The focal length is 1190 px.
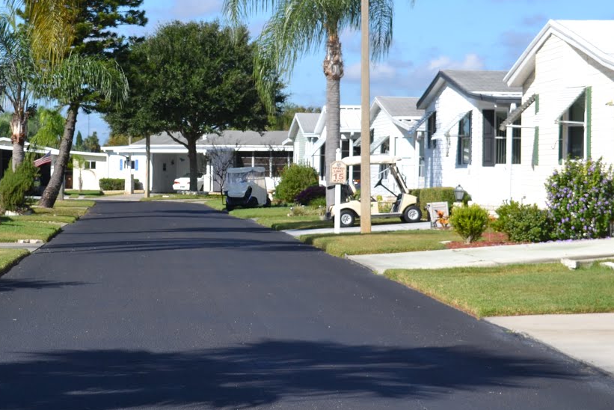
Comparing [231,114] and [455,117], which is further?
[231,114]

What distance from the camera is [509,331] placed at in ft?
43.6

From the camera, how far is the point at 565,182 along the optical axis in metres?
24.6

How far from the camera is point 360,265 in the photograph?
2192 centimetres

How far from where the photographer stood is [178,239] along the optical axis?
28.9 metres

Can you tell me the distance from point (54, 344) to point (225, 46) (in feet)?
202

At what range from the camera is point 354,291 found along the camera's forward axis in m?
17.2

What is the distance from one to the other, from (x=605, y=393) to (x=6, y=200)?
3318cm

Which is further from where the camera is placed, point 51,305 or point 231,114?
point 231,114

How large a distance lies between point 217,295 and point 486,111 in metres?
19.0

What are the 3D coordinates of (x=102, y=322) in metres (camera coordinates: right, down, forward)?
(-2.33, 1.34, 13.46)

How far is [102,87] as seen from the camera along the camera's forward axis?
148 ft

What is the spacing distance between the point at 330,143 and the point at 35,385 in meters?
26.0

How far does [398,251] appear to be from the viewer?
24.4 m

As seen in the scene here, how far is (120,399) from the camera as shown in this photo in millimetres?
9062

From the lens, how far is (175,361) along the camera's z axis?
10.8 m

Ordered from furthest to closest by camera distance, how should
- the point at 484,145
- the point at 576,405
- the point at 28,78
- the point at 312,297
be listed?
the point at 28,78, the point at 484,145, the point at 312,297, the point at 576,405

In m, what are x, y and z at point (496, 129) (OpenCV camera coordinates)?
(5.27, -2.13, 33.73)

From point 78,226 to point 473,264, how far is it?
18.2m

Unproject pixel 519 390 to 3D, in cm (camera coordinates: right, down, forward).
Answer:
(170, 149, 988)

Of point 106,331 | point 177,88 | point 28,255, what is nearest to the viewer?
point 106,331

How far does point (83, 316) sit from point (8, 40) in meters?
36.5

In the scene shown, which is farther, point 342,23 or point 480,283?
point 342,23
